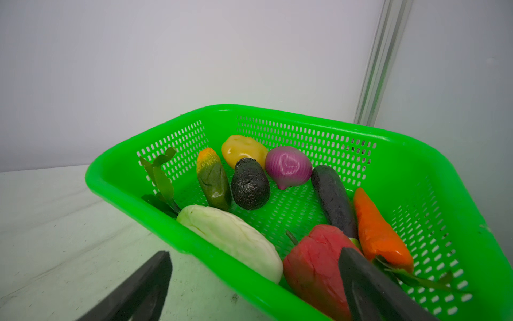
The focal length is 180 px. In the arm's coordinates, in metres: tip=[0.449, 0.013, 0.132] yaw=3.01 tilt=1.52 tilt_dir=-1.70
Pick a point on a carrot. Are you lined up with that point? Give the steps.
Carrot: pixel (382, 242)
Spot straight below the gripper: (253, 282)
Offset right in the picture ~ 0.120 m
Offset up in the picture ~ 0.051 m
Picture right, in the arm's axes = (cos(yaw), sin(yaw)) = (cos(3.01), sin(3.01)) = (-0.991, 0.131)
Picture up, in the arm's axes = (-sin(yaw), cos(yaw)) = (-0.131, -0.991)
Move = offset right * picture right + offset up * picture up = 0.120 * (-0.991, 0.131) + 0.051 * (-0.131, -0.991) = (-0.126, -0.035) m
New position = tip + move = (0.449, 0.013) + (-0.126, -0.035) = (0.323, -0.022) m
Length of the move = sqrt((-0.126)**2 + (-0.035)**2) = 0.131 m
Lined up (within 0.02 m)? 0.131 >= 0.02, so no
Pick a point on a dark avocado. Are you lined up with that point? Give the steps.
Dark avocado: pixel (250, 182)
Spot straight below the gripper: (253, 282)
Offset right in the picture ~ -0.005 m
Offset up in the picture ~ 0.138 m
Picture right, in the arm's axes = (cos(yaw), sin(yaw)) = (cos(3.01), sin(3.01)) = (-0.991, 0.131)
Picture up, in the arm's axes = (-sin(yaw), cos(yaw)) = (-0.131, -0.991)
Move = offset right * picture right + offset up * picture up = -0.005 * (-0.991, 0.131) + 0.138 * (-0.131, -0.991) = (-0.013, -0.137) m
New position = tip + move = (0.449, 0.013) + (-0.013, -0.137) = (0.436, -0.124) m
Length of the move = sqrt((-0.013)**2 + (-0.137)**2) = 0.138 m
Lined up (within 0.02 m)? 0.138 >= 0.02, so no
